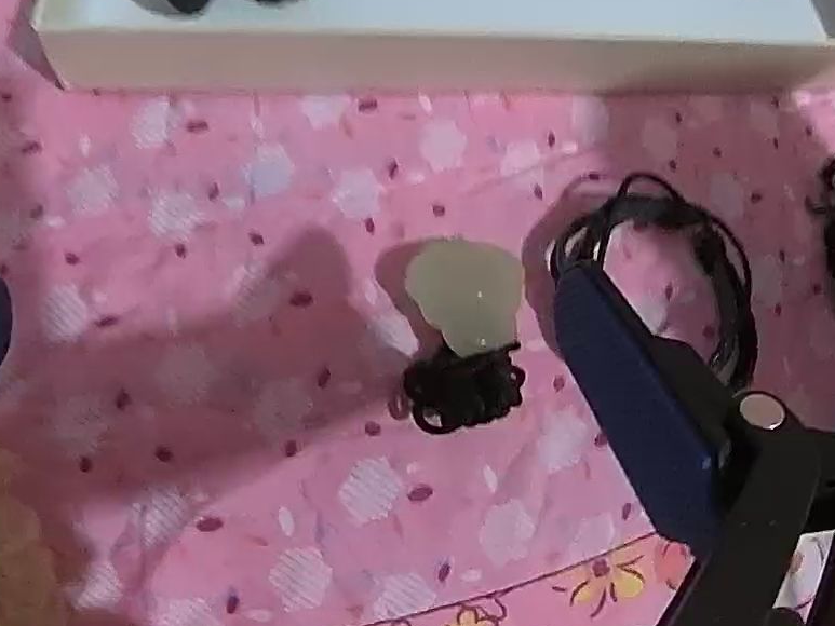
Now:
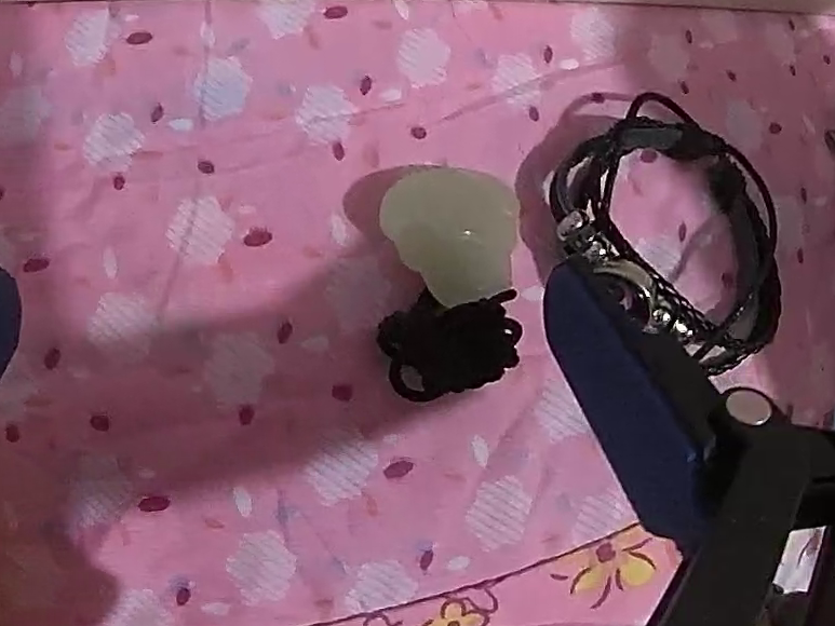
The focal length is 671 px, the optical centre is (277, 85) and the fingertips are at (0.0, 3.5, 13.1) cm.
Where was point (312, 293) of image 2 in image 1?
[347, 345]
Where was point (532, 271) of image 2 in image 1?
[534, 326]
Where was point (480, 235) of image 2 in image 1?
[490, 297]
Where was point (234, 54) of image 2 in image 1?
[280, 141]
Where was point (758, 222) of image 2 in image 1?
[737, 283]
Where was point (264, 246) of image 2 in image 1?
[306, 306]
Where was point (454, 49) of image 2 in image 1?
[469, 137]
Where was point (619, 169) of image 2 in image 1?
[611, 239]
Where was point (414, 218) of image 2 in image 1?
[434, 282]
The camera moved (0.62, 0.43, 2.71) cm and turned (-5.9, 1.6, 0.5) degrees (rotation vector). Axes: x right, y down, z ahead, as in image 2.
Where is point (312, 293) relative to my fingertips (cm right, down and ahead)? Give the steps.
Same point in image 1: (347, 345)
Lens distortion: too large to triangulate
Depth by eye ≈ 14.0 cm
Right of the camera ≈ 0.8 cm
Down from the camera ≈ 4.5 cm
From the fingertips = (right, down, depth) - fingertips = (0.8, 4.5, 14.0) - (0.0, 3.5, 13.1) = (0.8, 1.0, 0.9) cm
Between the fingers? maybe
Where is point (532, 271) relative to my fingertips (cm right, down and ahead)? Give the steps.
Same point in image 1: (534, 326)
Lens distortion: too large to triangulate
Depth by eye ≈ 14.2 cm
Right of the camera ≈ 5.8 cm
Down from the camera ≈ 4.3 cm
From the fingertips = (right, down, depth) - fingertips = (5.8, 4.3, 14.2) - (0.0, 3.5, 13.1) = (5.8, 0.8, 1.1) cm
Between the fingers? no
